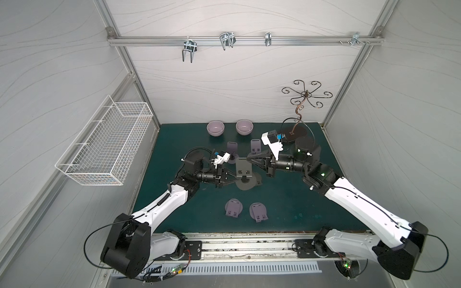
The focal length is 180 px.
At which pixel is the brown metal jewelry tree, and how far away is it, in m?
(293, 133), 1.166 m
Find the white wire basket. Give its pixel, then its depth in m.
(105, 149), 0.704 m
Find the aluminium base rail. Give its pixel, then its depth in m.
(218, 248), 0.764 m
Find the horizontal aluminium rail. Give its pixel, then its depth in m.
(112, 40), 0.782 m
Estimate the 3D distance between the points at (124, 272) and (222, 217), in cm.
47.7
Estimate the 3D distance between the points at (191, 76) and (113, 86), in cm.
38.2
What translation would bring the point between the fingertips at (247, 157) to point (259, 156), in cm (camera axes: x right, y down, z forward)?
3.6, -0.6, -3.3
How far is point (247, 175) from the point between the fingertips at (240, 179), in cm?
6.5
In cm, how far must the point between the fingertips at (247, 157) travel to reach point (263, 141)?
10.4
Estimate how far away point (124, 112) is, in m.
0.813
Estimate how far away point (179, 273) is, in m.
0.693
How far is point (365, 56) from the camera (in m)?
0.881
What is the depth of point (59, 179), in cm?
53.5
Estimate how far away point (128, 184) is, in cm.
92.4
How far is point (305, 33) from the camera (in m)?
0.822
